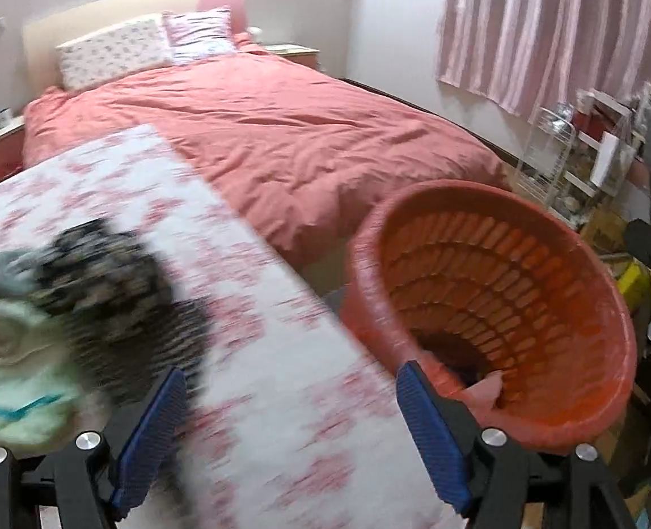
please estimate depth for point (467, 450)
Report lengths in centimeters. roughly 7.1 centimeters
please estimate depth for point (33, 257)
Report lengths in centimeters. roughly 17.9 centimeters
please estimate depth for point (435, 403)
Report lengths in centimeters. roughly 8.9 centimeters
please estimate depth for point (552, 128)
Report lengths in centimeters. roughly 153.0 centimeters
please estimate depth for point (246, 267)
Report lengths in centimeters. roughly 22.5 centimeters
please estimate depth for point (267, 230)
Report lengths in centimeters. roughly 66.5 centimeters
